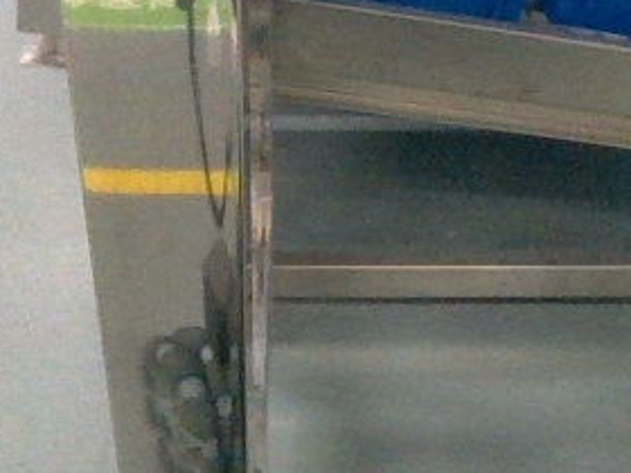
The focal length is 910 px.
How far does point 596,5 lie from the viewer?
2.903ft

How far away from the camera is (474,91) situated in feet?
2.869

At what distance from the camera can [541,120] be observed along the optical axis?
90.0cm

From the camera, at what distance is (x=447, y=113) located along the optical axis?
2.920 ft

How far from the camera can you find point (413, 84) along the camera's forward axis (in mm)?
867

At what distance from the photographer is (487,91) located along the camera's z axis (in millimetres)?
875

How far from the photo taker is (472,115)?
89.2 cm

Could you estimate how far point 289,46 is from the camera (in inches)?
32.92

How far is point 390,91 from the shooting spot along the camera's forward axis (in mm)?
871
